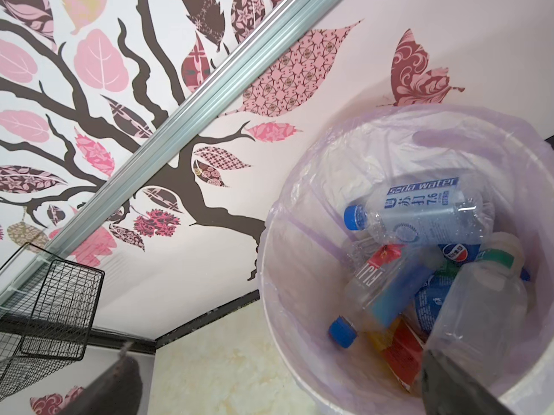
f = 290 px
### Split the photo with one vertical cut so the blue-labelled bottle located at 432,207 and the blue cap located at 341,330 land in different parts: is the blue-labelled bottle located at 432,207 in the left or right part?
right

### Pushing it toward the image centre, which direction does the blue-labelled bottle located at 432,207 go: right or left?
left

